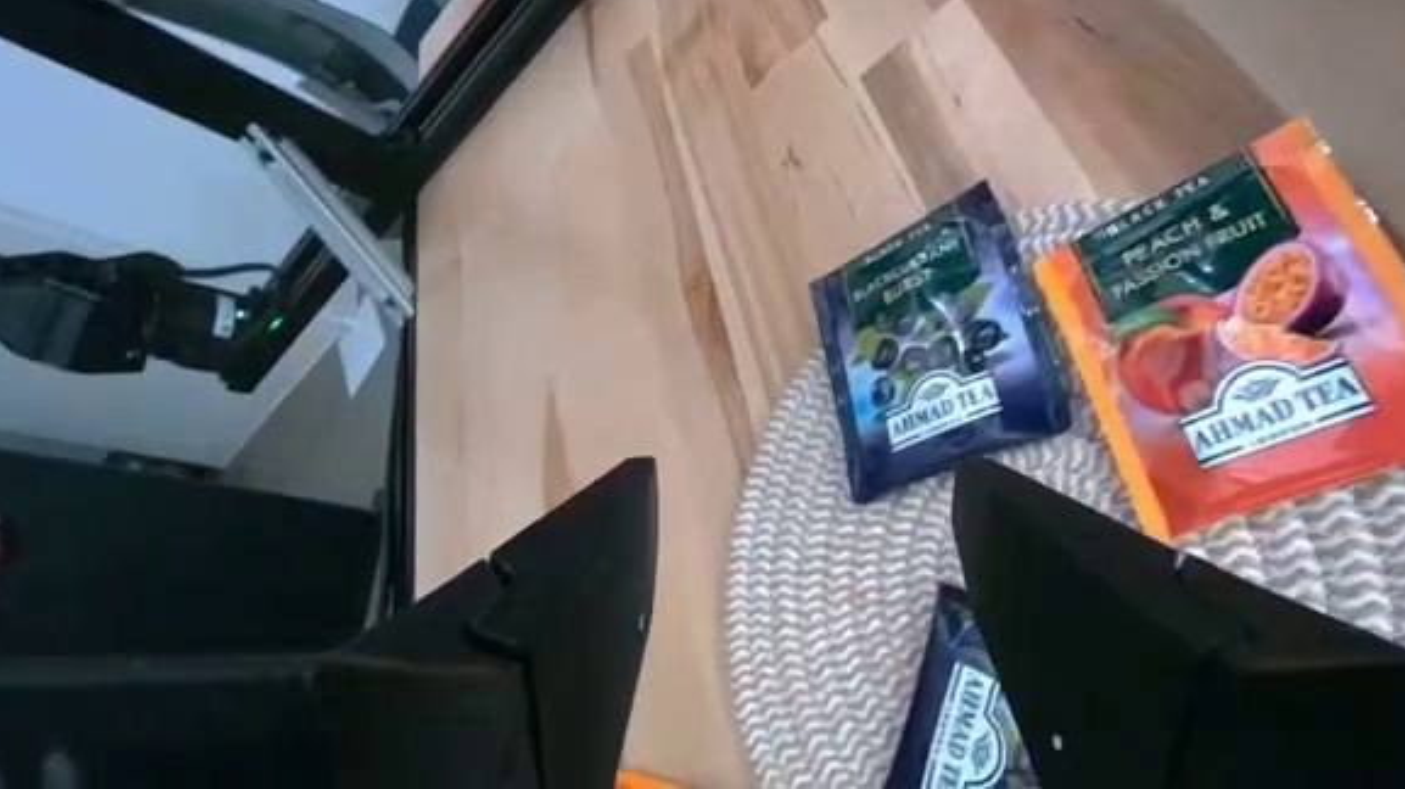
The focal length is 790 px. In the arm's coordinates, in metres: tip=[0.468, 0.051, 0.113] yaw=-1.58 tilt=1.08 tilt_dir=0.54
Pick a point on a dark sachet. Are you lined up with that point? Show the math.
Dark sachet: pixel (938, 347)
Where the gripper would land if lowered vertically: (1132, 599)
Offset right in the image ≈ -0.030 m
Offset up in the image ≈ 0.070 m
Image right, in the arm's axes = (cos(yaw), sin(yaw)) = (cos(-1.58), sin(-1.58)) = (-0.009, -1.000)
Image up, in the arm's axes = (-sin(yaw), cos(yaw)) = (1.000, -0.009)
Move = offset right × image right + offset up × image up = -0.030 × (-0.009, -1.000) + 0.070 × (1.000, -0.009) = (0.070, 0.029) m
Target = tip + move = (0.468, 0.051) + (0.070, 0.029) = (0.538, 0.080) m
Length of the move = √(0.070² + 0.029²) = 0.076 m
Lined up (within 0.02 m)? 0.076 ≥ 0.02, so no
